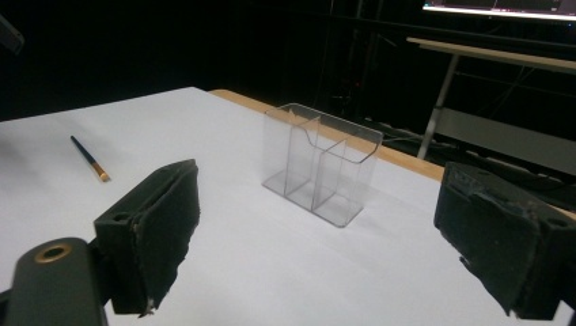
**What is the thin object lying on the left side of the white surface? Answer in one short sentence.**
It is a small brush with a dark handle.

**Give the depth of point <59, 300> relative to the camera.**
47 mm

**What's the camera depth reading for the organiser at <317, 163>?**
320 mm

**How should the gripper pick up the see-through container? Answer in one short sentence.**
Grip it gently by its sides so the thin plastic doesn't crack.

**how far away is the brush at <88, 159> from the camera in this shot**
398 mm

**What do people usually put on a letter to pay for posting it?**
A postage stamp

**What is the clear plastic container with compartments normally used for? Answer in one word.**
Storage

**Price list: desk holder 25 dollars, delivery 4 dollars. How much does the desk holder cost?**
25 dollars

